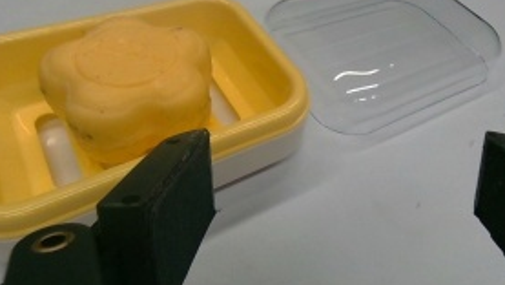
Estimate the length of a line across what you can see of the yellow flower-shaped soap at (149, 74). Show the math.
Real size ≈ 6.1 cm
Edge pixels: (61, 118), (207, 47)
Apparent size = √((207 − 61)² + (118 − 47)²) = 162 px
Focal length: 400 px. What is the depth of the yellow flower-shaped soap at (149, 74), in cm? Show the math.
Depth = focal length × real size / apparent size = 400 × 6.1 / 162 = 15.1 cm
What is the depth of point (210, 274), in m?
0.15
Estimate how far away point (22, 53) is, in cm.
16.4
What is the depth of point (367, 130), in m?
0.20
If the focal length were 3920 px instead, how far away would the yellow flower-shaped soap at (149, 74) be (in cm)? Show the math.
Depth = focal length × real size / apparent size = 3920 × 6.1 / 162 = 147.6 cm
